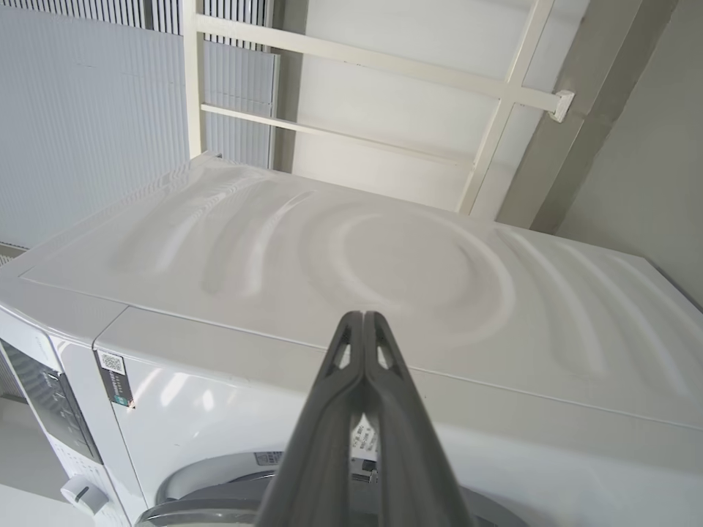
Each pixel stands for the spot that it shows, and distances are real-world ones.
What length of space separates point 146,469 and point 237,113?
2.693 feet

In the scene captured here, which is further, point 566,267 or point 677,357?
point 566,267

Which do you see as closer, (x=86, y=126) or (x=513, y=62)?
(x=513, y=62)

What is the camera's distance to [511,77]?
0.85 meters

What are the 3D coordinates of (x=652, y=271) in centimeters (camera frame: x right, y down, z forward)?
(46.8, 1.3, 55.3)

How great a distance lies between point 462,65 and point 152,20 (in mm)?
794

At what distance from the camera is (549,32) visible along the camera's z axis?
851 millimetres

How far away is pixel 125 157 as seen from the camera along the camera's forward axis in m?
1.11

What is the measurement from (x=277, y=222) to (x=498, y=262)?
11.36 inches

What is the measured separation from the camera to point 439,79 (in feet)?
2.81

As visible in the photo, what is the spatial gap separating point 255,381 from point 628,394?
0.33m

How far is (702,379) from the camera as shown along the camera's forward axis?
35.7cm

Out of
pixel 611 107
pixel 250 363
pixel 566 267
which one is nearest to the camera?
pixel 250 363

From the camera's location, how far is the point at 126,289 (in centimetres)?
31.4

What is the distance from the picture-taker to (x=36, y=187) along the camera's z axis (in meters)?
1.18

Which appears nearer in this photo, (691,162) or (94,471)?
(94,471)

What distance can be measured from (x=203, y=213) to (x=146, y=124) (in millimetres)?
825

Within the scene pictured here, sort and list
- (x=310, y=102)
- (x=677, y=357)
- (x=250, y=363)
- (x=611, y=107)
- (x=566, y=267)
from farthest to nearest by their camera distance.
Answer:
(x=310, y=102), (x=611, y=107), (x=566, y=267), (x=677, y=357), (x=250, y=363)

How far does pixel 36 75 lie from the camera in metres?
1.00

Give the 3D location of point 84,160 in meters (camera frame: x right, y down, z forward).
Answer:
(-0.843, -0.324, 1.125)

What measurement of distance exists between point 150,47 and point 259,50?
320 millimetres

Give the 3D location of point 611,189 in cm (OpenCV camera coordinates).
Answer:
(56.6, -16.0, 77.9)

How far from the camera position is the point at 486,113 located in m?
0.92
